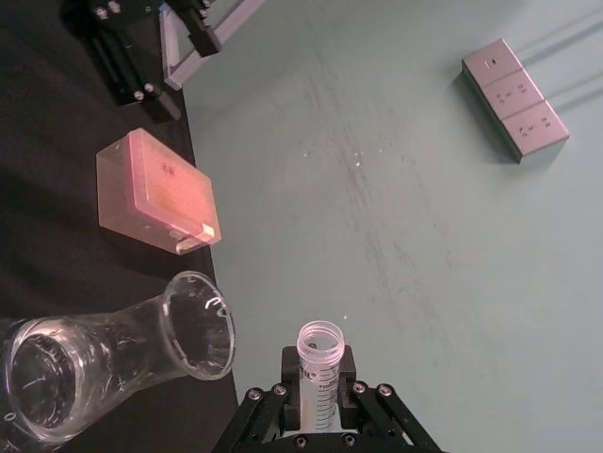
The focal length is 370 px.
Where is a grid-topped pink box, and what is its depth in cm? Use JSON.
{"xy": [155, 198], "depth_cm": 32.1}
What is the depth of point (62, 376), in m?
0.145
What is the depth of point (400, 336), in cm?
69.3
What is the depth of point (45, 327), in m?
0.156
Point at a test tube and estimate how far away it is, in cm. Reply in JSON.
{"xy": [321, 344], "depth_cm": 14.6}
